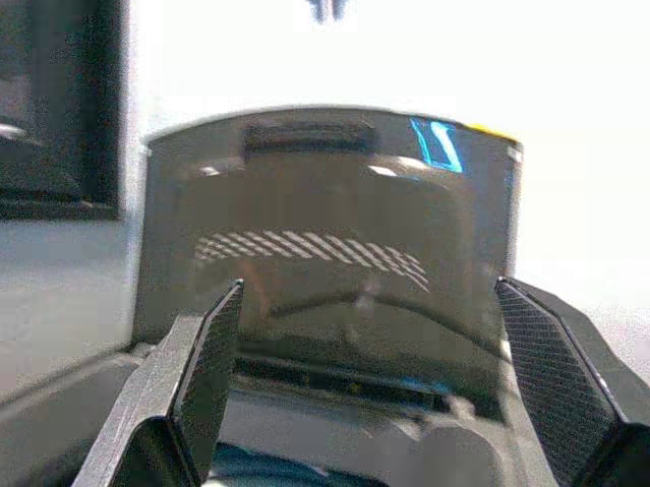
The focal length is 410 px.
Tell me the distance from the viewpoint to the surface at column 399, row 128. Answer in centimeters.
41.9 cm

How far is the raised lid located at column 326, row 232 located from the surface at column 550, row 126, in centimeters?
31.8 cm

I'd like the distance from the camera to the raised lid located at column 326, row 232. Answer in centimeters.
44.4 cm

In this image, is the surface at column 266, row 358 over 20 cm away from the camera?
yes

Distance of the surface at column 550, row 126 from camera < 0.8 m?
yes

